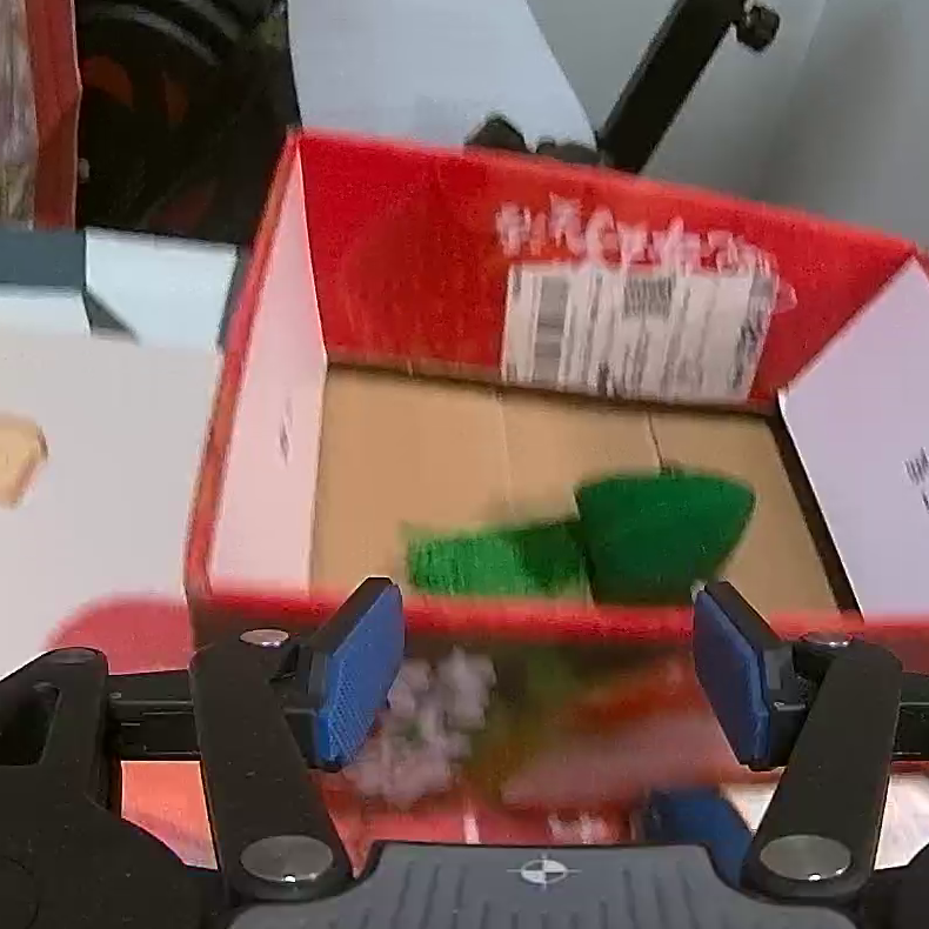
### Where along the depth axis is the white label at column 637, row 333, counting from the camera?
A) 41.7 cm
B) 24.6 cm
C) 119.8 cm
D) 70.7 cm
A

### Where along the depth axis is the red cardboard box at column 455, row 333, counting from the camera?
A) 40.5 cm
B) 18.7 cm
A

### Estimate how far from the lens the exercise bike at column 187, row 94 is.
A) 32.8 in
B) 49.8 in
A

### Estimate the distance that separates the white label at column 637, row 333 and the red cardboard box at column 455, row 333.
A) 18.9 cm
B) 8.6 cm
B

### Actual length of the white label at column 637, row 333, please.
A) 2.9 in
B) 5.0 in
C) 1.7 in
B

